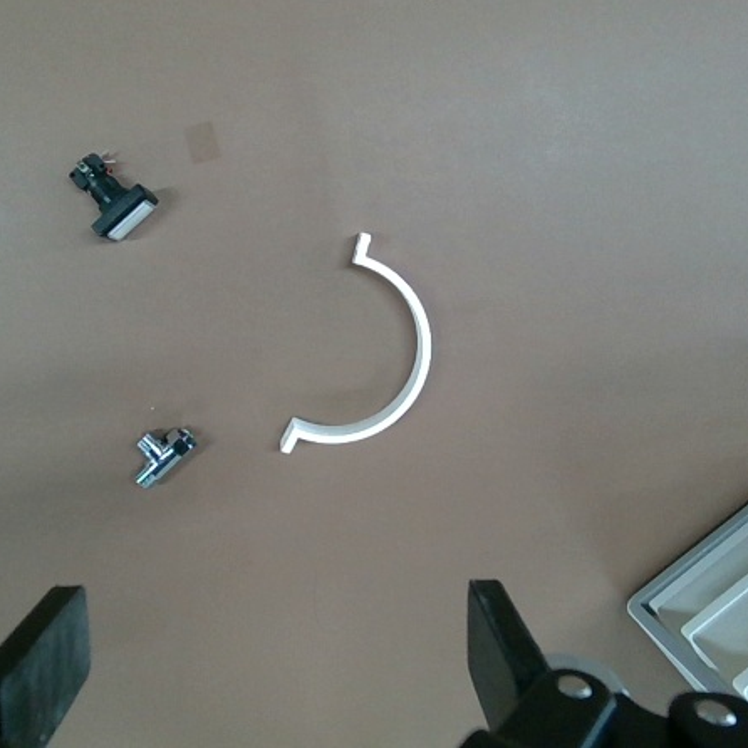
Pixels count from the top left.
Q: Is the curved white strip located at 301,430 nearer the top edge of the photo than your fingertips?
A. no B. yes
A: B. yes
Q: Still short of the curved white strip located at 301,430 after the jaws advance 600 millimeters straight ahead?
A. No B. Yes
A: A. No
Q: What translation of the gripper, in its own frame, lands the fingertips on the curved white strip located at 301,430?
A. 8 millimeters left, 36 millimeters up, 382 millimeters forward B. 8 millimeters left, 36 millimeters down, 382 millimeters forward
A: B. 8 millimeters left, 36 millimeters down, 382 millimeters forward
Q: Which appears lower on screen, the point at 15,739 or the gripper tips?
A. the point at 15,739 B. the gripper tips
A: A. the point at 15,739
